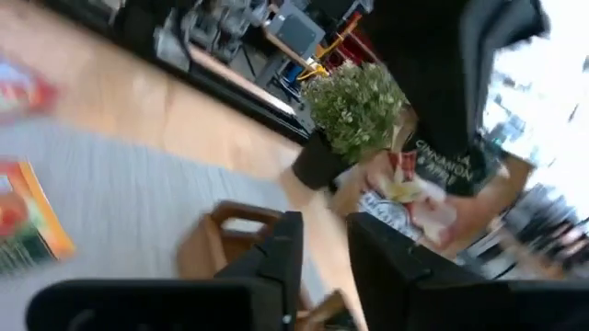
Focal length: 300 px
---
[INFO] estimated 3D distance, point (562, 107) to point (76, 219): 4606 mm
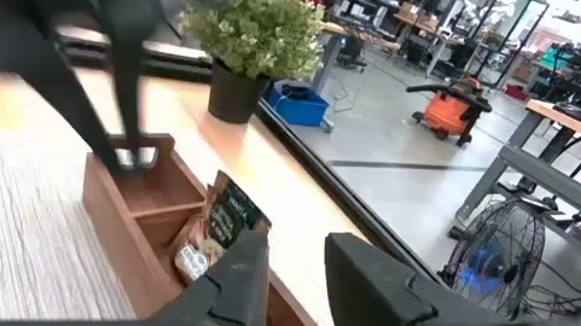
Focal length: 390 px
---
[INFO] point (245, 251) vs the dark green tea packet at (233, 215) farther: The dark green tea packet at (233, 215)
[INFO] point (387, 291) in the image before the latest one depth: 71 mm
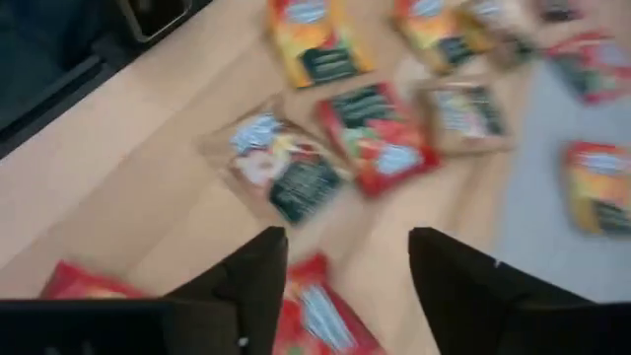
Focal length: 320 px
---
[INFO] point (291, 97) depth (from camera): 210 mm
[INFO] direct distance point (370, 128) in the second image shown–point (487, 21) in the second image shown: 2234 mm
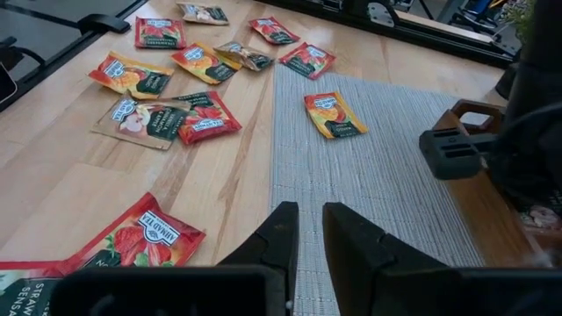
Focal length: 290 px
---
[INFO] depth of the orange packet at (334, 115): 357 mm
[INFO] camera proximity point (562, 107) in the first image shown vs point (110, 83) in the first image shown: Point (110, 83) in the first image shown
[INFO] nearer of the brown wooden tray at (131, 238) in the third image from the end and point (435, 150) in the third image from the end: The brown wooden tray at (131, 238) in the third image from the end
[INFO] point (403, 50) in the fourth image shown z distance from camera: 553 mm
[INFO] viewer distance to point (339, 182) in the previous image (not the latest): 197 mm
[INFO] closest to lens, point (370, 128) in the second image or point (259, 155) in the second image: Point (259, 155) in the second image
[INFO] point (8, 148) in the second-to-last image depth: 166 mm
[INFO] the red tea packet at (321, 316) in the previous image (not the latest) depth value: 162 mm
